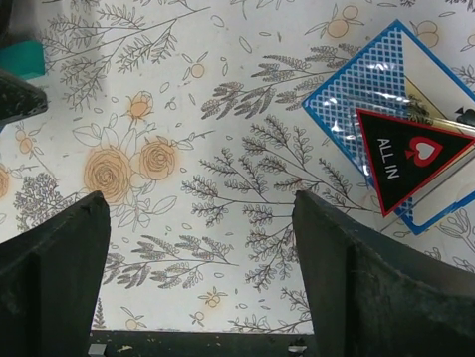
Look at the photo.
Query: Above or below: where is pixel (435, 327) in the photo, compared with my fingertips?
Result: Pixel (435, 327) appears below the fingertips in the photo.
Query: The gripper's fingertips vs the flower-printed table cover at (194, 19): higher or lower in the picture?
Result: In the picture, the gripper's fingertips appear lower than the flower-printed table cover at (194, 19).
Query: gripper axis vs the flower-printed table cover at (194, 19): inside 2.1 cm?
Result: nope
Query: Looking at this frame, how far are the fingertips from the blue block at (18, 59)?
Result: Around 24.3 cm, I'd say.
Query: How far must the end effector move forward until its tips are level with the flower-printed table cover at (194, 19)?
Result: Roughly 16.4 cm.
